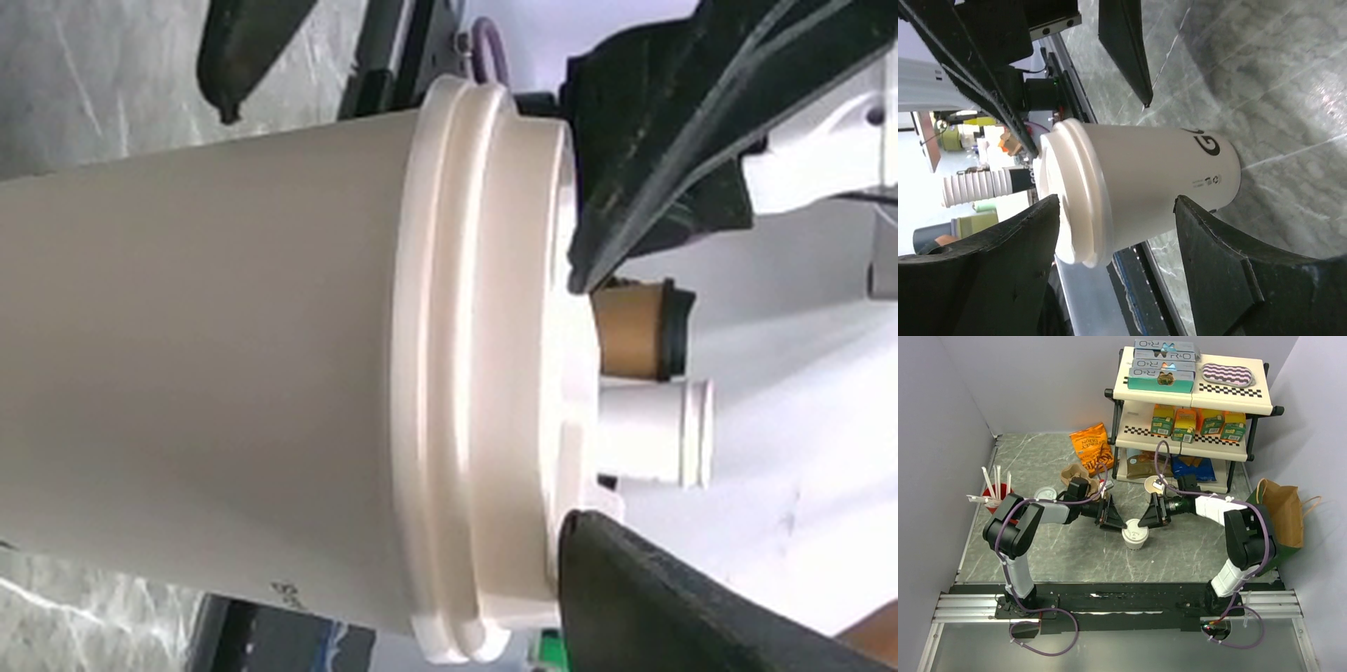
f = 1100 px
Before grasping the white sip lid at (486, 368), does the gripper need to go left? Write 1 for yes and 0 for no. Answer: 0
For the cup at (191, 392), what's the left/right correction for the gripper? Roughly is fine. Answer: left by 9 mm
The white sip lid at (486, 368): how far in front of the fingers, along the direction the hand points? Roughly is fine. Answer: 8 mm
